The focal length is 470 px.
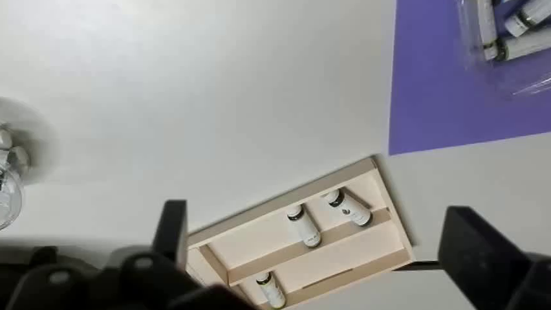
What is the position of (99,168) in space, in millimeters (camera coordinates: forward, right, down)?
(562, -215, 17)

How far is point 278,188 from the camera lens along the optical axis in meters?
0.615

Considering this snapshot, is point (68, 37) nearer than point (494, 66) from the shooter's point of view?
Yes

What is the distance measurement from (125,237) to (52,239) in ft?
0.320

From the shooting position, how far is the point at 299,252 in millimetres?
660

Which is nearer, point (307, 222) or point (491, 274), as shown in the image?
point (491, 274)

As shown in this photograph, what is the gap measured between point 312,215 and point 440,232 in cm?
19.2

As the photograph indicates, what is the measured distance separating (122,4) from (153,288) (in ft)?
1.385

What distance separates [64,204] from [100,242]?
0.078 meters

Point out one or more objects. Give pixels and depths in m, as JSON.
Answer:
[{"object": "tan wooden tray", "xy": [284, 199], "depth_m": 0.615}, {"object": "white table", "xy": [200, 60], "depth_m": 0.507}, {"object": "purple sheet", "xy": [433, 106], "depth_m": 0.579}]

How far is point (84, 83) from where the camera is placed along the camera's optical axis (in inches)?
19.70

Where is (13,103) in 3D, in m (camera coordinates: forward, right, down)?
(0.500, -0.289, -0.057)

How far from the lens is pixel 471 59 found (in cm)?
55.3

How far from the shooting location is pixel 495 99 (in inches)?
23.05

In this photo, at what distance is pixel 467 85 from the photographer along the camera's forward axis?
56.9cm

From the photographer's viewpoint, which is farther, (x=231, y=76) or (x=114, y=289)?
(x=231, y=76)

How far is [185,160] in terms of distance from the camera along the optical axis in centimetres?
57.4

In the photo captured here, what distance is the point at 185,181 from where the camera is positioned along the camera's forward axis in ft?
1.938
